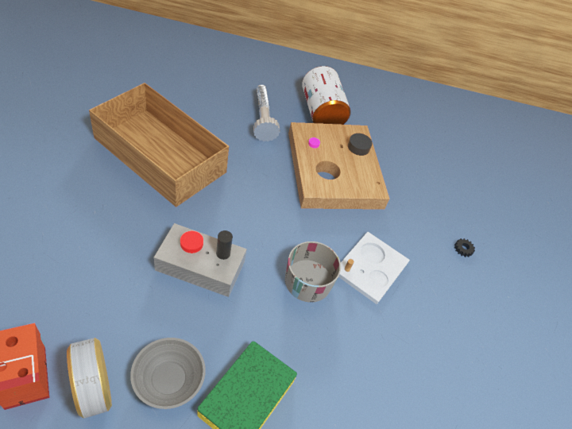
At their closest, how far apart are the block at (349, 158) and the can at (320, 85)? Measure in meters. 0.007 m.
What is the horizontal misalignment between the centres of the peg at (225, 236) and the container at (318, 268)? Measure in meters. 0.132 m.
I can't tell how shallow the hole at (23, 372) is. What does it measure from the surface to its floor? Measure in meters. 0.016 m.
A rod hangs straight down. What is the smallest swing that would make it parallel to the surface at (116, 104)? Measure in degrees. 0 deg.
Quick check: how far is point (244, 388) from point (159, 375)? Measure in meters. 0.110 m.
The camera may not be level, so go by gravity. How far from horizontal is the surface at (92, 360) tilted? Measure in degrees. 2 deg.
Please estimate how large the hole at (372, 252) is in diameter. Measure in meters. 0.040 m.
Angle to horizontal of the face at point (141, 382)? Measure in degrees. 45 deg.
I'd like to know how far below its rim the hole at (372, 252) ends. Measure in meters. 0.007 m.
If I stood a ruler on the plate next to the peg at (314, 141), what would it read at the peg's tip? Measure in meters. 0.007 m.
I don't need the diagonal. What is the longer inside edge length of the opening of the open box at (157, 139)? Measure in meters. 0.203 m.
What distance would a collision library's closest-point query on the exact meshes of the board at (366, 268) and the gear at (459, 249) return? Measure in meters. 0.094 m.
